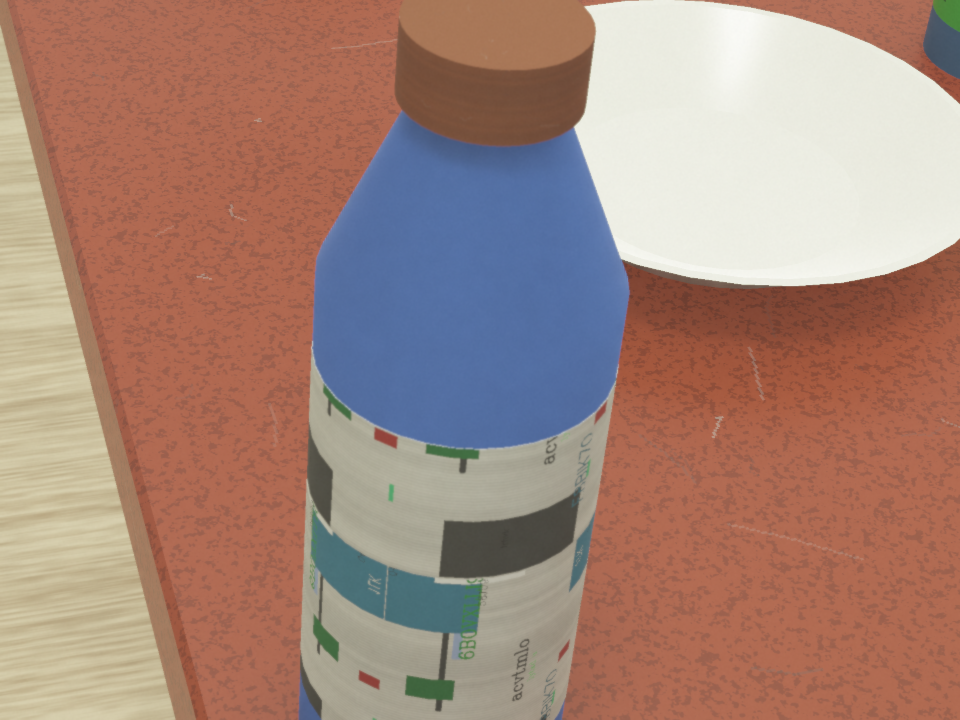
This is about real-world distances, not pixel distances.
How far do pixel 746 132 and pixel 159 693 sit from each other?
0.83 metres

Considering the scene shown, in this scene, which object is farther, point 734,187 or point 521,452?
point 734,187

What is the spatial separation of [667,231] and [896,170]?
2.88 inches

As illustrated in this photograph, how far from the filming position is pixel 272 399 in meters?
0.47

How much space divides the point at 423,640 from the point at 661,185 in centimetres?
23.6

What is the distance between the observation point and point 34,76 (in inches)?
22.67

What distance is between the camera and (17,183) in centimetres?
176.1

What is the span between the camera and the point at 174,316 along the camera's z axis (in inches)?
19.29

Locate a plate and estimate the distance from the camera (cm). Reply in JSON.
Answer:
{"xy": [764, 148], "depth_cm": 56.9}

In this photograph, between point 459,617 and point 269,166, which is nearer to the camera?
point 459,617

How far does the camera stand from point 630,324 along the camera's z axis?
1.650 ft

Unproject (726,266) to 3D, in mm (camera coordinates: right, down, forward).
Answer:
(65, -25, 520)

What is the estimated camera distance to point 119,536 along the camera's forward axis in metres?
1.42

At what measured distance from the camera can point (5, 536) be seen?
55.34 inches

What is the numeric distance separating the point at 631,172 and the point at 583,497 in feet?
0.76

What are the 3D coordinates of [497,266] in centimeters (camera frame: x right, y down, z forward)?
(0.3, -1.4, 30.2)

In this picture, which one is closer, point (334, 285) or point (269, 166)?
point (334, 285)

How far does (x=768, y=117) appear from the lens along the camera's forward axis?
582 mm
